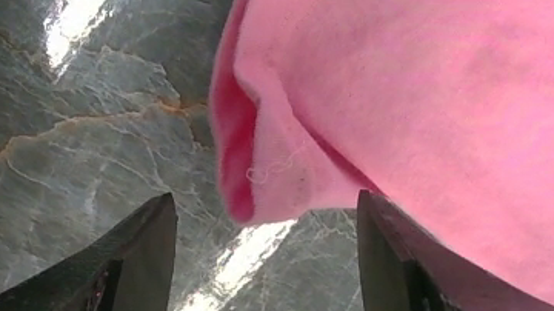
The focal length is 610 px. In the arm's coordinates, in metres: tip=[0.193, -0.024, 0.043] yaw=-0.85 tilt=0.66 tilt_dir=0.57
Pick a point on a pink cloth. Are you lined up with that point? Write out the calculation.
Pink cloth: pixel (493, 30)
Spot straight below the gripper: (263, 211)
Gap right in the picture ≈ 0.070 m
Gap up in the picture ≈ 0.042 m
Picture right, in the arm's axes = (cos(yaw), sin(yaw)) = (cos(-0.85), sin(-0.85)) = (0.660, -0.751)
Picture up, in the arm's axes = (-sin(yaw), cos(yaw)) = (0.751, 0.660)
Move = gap right * picture right + gap up * picture up = 0.070 * (0.660, -0.751) + 0.042 * (0.751, 0.660) = (0.078, -0.025) m
Target = tip + move = (0.193, -0.024) + (0.078, -0.025) = (0.271, -0.049) m
Distance to move = sqrt(0.078^2 + (-0.025)^2) = 0.082 m
Lined up (within 0.02 m)? 0.082 >= 0.02, so no
